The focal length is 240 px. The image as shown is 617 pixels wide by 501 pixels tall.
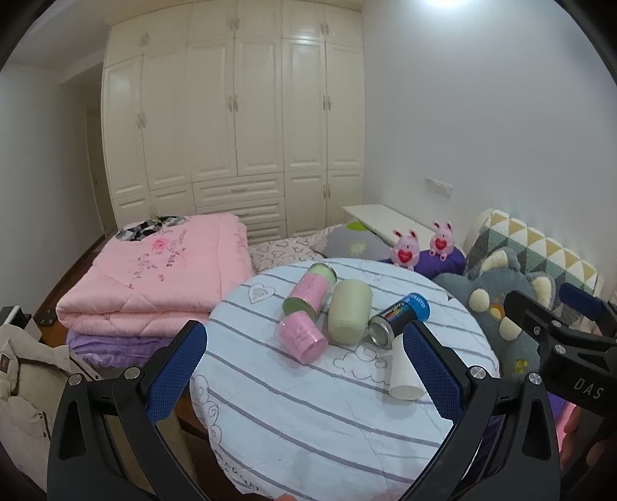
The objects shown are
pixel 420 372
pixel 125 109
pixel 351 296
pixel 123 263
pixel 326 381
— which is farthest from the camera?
pixel 125 109

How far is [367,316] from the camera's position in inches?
15.52

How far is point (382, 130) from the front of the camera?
174.9cm

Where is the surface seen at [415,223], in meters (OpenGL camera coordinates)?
(0.824, 0.220, -1.600)

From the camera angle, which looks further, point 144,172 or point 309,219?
point 309,219

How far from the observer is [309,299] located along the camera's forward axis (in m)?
0.41

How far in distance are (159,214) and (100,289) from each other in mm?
1227

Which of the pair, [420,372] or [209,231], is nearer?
[420,372]

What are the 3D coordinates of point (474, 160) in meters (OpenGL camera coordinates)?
(0.953, 0.514, -0.994)

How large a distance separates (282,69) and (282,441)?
87.30 inches

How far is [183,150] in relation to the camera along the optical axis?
162.6 cm

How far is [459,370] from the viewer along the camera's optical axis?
2.53 inches

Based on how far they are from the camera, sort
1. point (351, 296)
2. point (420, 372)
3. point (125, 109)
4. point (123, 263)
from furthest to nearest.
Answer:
1. point (125, 109)
2. point (123, 263)
3. point (351, 296)
4. point (420, 372)

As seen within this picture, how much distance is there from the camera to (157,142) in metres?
1.52

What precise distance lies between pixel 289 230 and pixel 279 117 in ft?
3.38

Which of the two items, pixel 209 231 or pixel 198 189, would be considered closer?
pixel 209 231

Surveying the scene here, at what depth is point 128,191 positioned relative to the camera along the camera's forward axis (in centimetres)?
158.6

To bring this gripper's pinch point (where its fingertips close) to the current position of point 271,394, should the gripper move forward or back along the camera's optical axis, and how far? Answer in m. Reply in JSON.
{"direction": "forward", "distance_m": 0.168}

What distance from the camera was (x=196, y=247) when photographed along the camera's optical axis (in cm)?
108.6

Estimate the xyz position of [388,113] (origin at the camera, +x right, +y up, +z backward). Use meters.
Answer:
(0.697, 1.137, -1.601)

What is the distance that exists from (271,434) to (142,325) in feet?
2.50

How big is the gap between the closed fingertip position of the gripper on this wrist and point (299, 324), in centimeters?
24.1

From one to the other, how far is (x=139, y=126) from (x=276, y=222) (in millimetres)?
1529

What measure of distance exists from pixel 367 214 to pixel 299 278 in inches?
53.04

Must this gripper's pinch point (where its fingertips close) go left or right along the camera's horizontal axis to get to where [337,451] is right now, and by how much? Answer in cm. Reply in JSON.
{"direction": "right", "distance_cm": 4.3}

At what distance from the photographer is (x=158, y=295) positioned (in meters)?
0.75

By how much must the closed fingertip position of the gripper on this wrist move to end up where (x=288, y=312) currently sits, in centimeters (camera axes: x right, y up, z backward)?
(-2.7, -7.5, -29.8)
